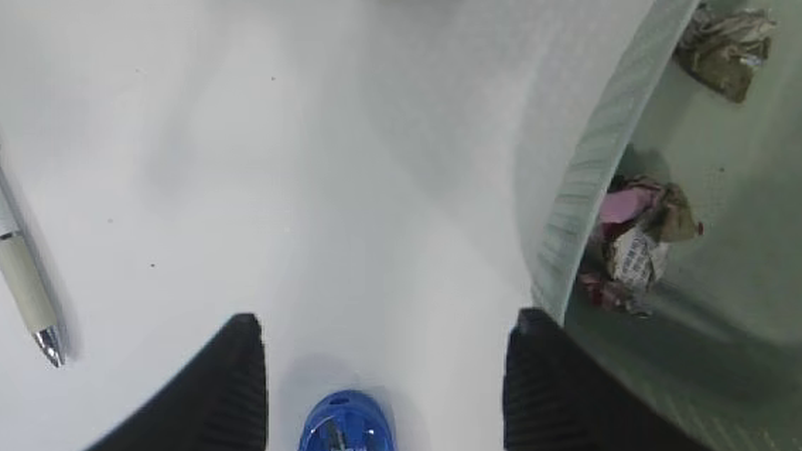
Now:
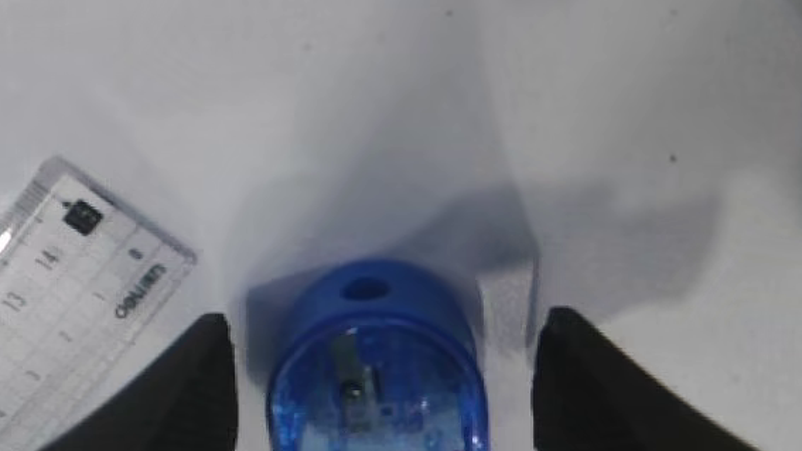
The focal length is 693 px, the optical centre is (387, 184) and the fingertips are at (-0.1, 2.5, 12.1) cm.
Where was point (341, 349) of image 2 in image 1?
[329, 428]
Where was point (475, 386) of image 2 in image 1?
[390, 443]
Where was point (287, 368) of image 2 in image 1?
[307, 439]
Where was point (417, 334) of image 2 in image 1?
[362, 417]
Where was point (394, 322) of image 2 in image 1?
[351, 411]
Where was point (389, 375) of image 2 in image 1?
[351, 439]
